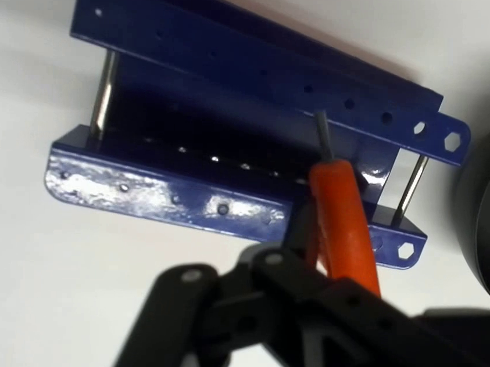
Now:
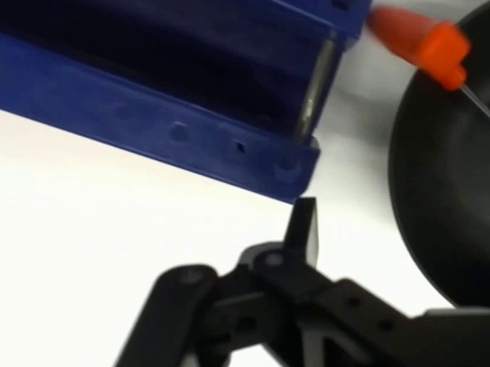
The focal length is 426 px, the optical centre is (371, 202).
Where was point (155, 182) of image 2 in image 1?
[229, 239]
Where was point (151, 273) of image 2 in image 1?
hidden
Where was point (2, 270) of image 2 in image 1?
[86, 325]
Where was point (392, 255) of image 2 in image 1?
[415, 279]
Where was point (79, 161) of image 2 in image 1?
[162, 226]
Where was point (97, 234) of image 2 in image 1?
hidden
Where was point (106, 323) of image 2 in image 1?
hidden
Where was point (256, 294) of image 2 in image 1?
on the gripper
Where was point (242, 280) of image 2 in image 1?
on the gripper
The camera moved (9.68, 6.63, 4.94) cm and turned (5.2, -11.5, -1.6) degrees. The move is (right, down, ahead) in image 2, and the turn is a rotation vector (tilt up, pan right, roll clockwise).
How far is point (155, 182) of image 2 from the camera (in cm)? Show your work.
Same point in image 1: (229, 239)
Lens distortion: small
Without the rotation = (229, 239) rotated by (-5.2, 11.5, 1.6) degrees = (317, 273)
Disparity in x = 317 - 155 = 162 px
Pixels from centre = 317 - 371 = -54 px
Depth = (focal length * move right - pixels from centre * move ahead) / disparity = (426 * 9.68 - (-54) * 4.94) / 162 = (4123.68 - (-266.76)) / 162 = 4390.44 / 162 = 27.1 cm
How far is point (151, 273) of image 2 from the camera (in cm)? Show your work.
Same point in image 1: hidden, so can't triangulate
Depth by eye ≈ 28.3 cm
